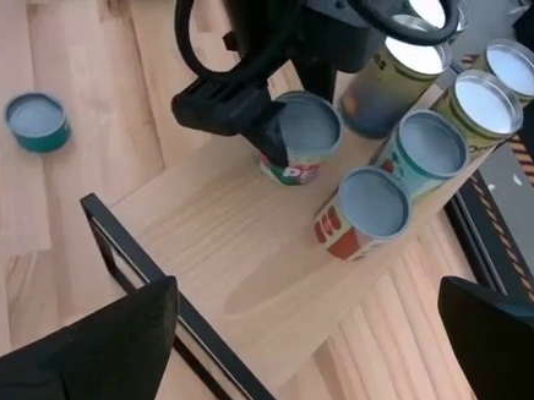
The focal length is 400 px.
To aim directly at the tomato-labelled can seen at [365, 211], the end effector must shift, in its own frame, down.
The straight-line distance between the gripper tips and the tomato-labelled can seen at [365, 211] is 21.7 cm.
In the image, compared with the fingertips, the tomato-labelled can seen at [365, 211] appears higher.
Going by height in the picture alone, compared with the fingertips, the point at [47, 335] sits lower.
